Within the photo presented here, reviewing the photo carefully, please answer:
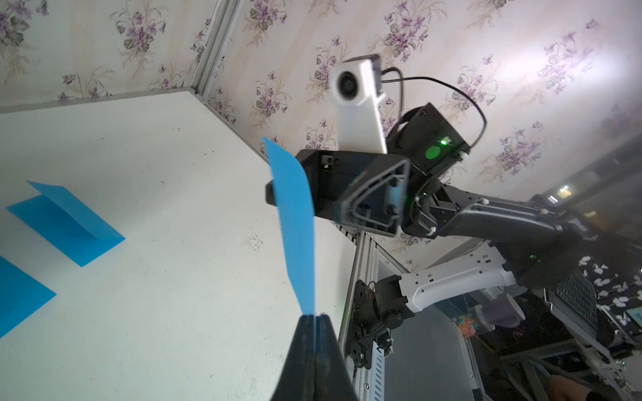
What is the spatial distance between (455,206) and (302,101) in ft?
1.884

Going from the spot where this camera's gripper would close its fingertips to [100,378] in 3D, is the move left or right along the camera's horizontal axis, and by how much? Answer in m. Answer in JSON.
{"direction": "left", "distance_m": 0.254}

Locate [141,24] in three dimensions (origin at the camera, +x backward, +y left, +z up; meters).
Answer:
(-0.499, 0.390, 0.361)

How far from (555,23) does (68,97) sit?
1087 mm

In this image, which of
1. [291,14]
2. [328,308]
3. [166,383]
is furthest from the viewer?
[291,14]

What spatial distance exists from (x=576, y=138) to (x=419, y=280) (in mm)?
593

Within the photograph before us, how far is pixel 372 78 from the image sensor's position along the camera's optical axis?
193 millimetres

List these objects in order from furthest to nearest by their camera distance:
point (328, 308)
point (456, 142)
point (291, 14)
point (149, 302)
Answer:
point (291, 14)
point (328, 308)
point (149, 302)
point (456, 142)

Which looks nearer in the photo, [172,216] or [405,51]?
[172,216]

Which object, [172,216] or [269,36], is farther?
[269,36]

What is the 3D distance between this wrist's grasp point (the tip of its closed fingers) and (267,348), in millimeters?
378

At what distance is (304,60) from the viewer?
2.219ft

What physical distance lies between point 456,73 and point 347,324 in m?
0.680

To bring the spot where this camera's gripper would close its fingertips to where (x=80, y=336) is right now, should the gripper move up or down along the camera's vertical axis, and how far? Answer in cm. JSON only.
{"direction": "down", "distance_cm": 10.8}

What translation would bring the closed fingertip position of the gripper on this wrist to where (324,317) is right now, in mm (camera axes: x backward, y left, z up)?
(4, -3, 5)

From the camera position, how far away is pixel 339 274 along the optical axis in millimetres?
644

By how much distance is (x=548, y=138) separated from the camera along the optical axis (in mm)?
625

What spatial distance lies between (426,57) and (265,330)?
730 mm

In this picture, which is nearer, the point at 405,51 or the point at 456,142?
the point at 456,142

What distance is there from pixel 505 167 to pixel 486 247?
390 mm

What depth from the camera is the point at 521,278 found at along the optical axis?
0.382 metres

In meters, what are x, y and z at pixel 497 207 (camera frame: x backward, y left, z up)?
(-0.325, -0.262, -0.013)

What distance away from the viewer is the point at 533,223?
0.331 meters

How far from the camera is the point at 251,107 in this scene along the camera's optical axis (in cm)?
77.7

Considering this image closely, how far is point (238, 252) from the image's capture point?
47.5cm

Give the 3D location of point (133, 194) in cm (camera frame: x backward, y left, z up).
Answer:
(-40.8, 33.3, 0.5)

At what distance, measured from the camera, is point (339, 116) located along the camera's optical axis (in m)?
0.219
